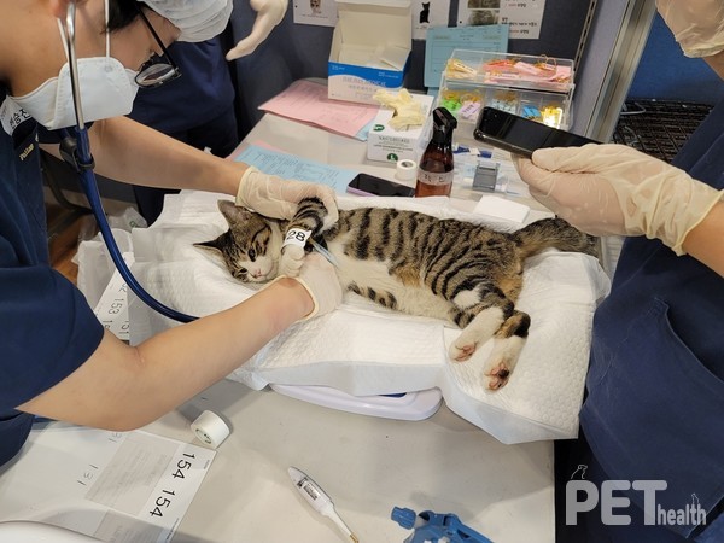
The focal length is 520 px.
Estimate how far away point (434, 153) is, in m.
1.006
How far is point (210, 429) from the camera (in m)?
0.677
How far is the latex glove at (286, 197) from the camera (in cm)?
96.3
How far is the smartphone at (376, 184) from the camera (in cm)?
115.3
